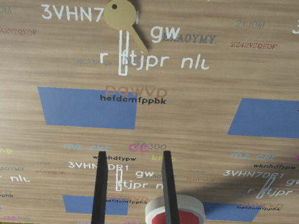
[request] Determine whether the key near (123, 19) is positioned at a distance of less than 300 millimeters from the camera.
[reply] Yes
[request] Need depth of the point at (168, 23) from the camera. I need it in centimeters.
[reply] Maybe 22.4 centimeters.
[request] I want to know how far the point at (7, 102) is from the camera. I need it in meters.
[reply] Its depth is about 0.277 meters.
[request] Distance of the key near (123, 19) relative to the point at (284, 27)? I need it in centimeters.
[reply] Estimated: 13.0 centimeters.
